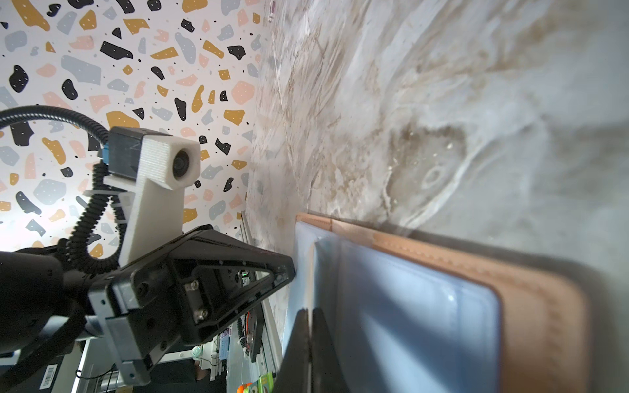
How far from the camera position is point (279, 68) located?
0.314m

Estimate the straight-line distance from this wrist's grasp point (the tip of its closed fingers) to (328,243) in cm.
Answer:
4.5

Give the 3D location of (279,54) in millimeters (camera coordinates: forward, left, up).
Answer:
(321, 46, 192)

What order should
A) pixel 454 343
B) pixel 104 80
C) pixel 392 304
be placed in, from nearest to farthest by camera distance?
pixel 454 343
pixel 392 304
pixel 104 80

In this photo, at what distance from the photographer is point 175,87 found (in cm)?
54.8

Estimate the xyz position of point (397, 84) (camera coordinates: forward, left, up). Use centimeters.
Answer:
(9.4, -3.7, 4.4)

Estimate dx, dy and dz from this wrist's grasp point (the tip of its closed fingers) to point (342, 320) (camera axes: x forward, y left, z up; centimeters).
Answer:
(1.7, -1.7, -0.9)

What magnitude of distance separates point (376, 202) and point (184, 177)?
13.3cm

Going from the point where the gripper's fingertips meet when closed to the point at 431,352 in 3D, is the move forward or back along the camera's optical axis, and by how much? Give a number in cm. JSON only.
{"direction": "back", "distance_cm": 2.7}

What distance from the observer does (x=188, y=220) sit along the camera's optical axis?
2.042 feet

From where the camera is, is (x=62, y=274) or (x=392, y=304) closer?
(x=392, y=304)

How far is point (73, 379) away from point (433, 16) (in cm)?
102.5

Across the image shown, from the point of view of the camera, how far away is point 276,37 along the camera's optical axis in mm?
350

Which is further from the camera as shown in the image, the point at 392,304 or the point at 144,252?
the point at 144,252

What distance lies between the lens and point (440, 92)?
0.244 ft

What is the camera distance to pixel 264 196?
0.353 m

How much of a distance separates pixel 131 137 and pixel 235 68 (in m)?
0.529

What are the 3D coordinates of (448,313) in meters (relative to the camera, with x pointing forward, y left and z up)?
(0.064, -0.040, -0.032)

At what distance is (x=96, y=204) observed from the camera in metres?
0.154

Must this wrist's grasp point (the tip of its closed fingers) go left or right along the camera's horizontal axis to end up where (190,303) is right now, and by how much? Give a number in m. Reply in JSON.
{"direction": "left", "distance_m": 0.080}

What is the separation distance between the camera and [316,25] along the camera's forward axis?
0.622 ft

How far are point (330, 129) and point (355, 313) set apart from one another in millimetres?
105

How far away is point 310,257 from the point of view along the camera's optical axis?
0.150 m

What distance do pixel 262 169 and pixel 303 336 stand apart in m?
0.334

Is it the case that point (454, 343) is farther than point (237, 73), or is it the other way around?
point (237, 73)

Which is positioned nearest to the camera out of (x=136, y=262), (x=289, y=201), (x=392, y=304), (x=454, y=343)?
(x=454, y=343)

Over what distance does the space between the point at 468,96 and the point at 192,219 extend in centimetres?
68.5
